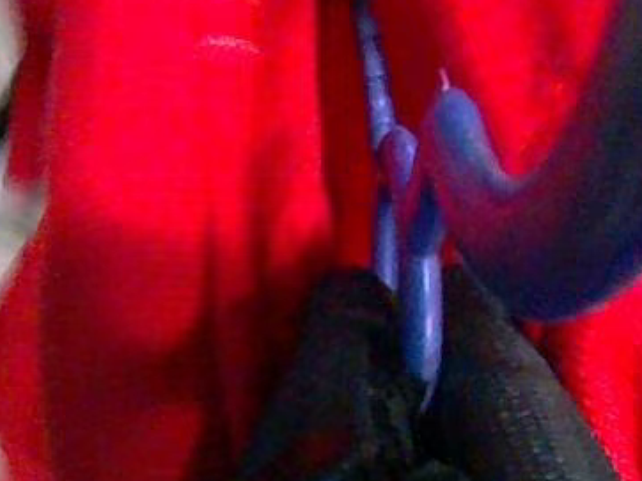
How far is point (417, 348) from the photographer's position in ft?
0.224

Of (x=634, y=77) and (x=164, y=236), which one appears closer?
(x=634, y=77)

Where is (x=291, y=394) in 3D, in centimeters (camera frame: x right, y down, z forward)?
(-0.3, 1.4, 6.6)

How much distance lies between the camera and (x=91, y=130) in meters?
0.085

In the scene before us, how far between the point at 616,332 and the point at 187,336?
0.050 metres

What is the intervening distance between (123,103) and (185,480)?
45mm

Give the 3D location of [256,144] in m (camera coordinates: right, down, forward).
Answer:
(-0.009, -0.014, 0.101)

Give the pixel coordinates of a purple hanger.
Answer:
[618, 100]

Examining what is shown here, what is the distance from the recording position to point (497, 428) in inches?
2.34

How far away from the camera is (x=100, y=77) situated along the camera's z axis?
0.088m

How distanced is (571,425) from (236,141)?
0.194 feet

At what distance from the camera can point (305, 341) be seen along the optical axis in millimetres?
74

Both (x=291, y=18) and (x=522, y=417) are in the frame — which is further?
(x=291, y=18)

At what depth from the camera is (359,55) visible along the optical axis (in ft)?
0.424

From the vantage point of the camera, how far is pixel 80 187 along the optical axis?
0.082m

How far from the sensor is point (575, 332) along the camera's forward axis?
8.0 cm
